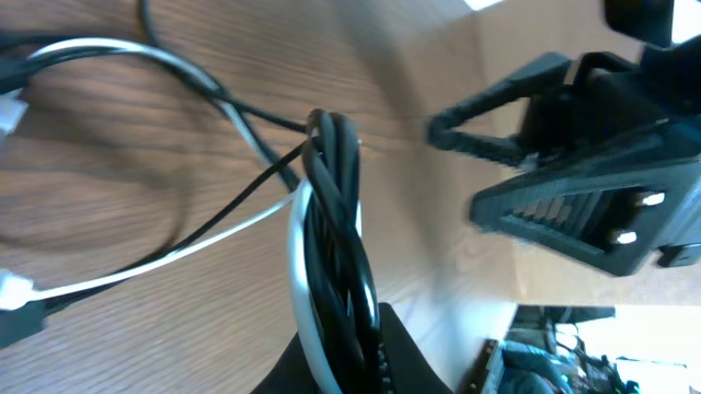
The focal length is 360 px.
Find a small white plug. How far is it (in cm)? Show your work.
Pixel: (15, 285)
Endpoints: (17, 275), (17, 308)
Size in the image = 308 - 275 = 33 px
Actual size ≈ 1.4 cm
Distance from the camera = focal length × actual size / size in the image = 360 × 1.4 / 33 = 15.3 cm
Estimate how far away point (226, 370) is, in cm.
22.8
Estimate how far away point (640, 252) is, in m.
0.141
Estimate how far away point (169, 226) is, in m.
0.208
